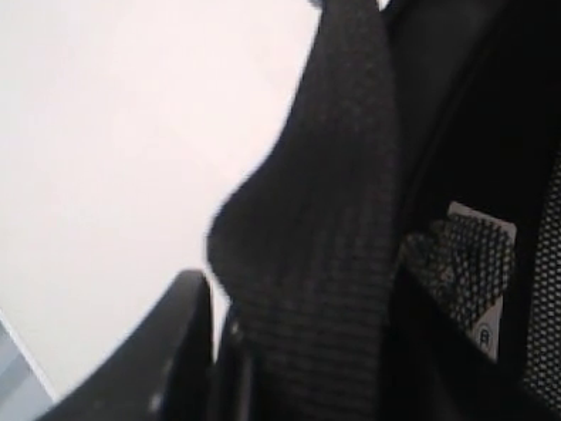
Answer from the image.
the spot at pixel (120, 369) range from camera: 8.7 centimetres
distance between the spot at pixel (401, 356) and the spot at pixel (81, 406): 4.1 centimetres
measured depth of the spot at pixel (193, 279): 11.2 centimetres
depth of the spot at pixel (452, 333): 9.4 centimetres
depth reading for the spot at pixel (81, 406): 8.0 centimetres
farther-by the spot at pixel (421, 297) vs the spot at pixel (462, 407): 2.6 centimetres
